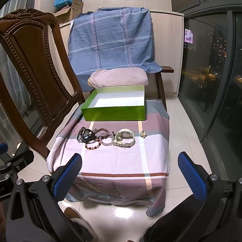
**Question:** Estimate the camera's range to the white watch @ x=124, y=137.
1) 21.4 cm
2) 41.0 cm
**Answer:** 2)

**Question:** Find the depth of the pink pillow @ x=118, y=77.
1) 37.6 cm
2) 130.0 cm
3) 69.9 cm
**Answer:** 3)

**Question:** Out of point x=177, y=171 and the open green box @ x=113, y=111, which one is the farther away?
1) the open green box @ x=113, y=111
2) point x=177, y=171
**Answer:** 2)

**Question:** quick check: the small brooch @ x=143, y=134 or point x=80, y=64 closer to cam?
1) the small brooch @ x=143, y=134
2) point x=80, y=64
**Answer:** 1)

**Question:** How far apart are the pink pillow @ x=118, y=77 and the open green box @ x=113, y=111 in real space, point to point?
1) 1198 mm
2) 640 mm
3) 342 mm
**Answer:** 3)

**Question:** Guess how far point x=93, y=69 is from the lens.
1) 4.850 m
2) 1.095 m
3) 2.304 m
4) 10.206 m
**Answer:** 2)

